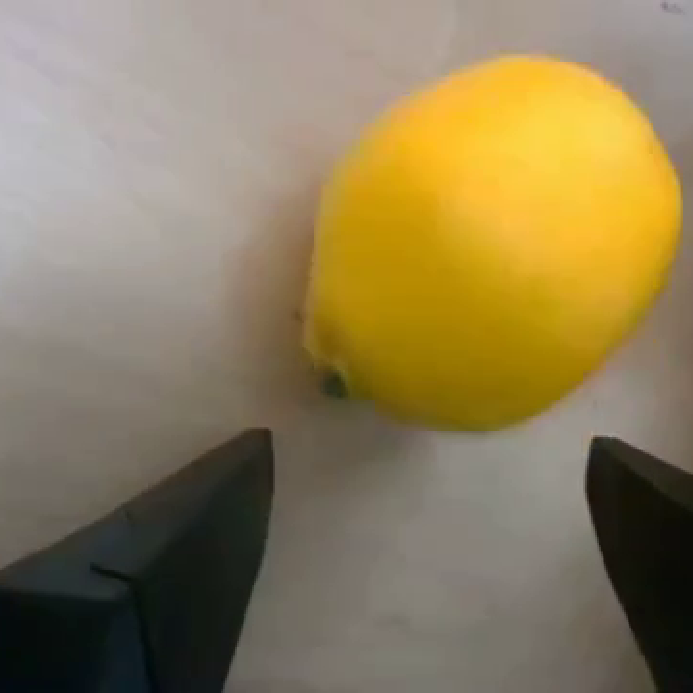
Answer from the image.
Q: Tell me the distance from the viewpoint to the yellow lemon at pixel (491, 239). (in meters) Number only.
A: 0.086
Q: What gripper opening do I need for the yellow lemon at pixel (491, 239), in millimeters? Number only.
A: 57
